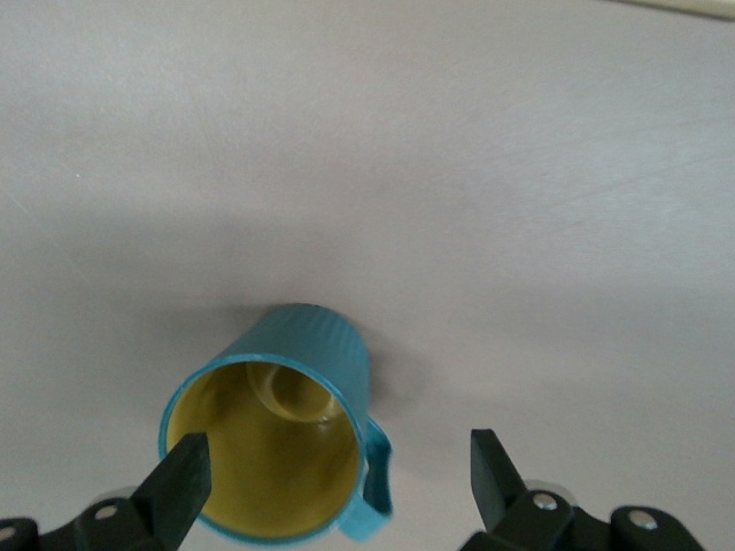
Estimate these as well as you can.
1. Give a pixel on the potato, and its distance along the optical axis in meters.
Not in this picture.
2. What's the range from the camera to the teal cup? No need to be exact.
0.24 m.
